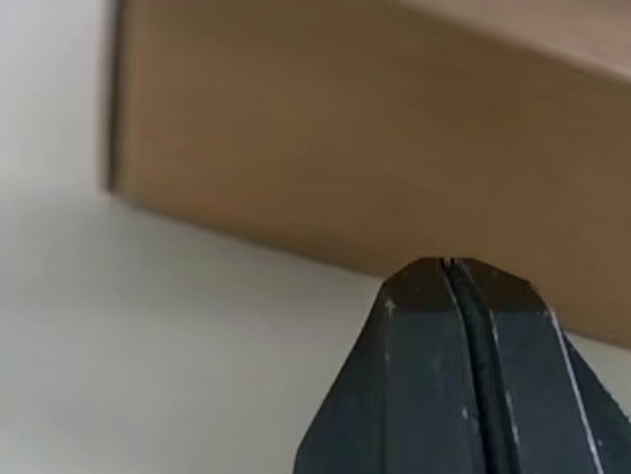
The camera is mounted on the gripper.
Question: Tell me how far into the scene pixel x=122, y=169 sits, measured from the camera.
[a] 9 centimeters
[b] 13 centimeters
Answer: b

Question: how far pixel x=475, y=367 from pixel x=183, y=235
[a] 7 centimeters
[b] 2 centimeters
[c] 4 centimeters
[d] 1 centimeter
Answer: a

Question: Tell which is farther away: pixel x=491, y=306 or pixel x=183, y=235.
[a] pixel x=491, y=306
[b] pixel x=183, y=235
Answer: b

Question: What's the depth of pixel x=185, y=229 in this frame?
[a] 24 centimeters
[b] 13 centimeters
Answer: b

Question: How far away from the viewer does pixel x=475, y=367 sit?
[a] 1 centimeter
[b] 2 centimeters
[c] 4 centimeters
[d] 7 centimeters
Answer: d

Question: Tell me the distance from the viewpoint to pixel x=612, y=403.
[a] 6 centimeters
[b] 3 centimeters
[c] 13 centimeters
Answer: a

